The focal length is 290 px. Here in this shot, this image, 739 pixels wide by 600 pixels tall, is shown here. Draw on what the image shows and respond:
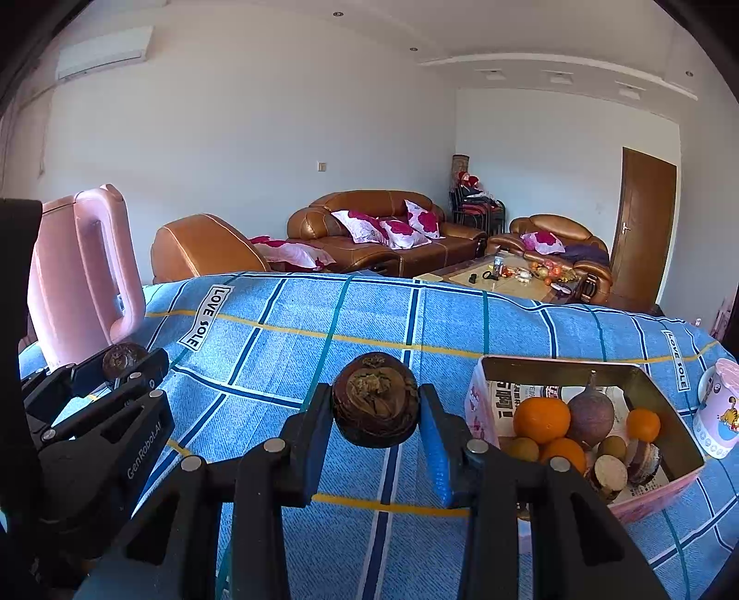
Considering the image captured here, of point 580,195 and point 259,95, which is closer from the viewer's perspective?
point 259,95

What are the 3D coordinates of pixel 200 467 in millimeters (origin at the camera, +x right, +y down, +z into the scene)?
(-48, 42, 61)

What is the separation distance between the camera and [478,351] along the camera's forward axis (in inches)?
10.49

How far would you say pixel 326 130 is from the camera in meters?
2.27

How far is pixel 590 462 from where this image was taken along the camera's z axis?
0.16 metres

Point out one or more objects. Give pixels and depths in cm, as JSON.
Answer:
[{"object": "purple bulb-shaped fruit", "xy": [591, 416], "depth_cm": 16.0}, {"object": "open carton", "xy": [554, 367], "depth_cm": 21.9}]

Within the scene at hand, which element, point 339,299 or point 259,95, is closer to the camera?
point 339,299

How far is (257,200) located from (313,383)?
2.29 metres

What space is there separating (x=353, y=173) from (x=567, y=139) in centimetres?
306.4

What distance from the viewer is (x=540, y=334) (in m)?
0.27

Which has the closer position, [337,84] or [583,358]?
[583,358]

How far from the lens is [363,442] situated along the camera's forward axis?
106 mm

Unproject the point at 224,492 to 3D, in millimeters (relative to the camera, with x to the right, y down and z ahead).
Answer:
(-41, 49, 60)

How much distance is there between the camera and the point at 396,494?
15.6 cm

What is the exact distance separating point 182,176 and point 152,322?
1954 mm

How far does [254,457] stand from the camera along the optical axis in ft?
0.22

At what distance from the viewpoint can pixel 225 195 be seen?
185.9 centimetres

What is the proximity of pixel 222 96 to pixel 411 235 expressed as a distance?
81.03 inches
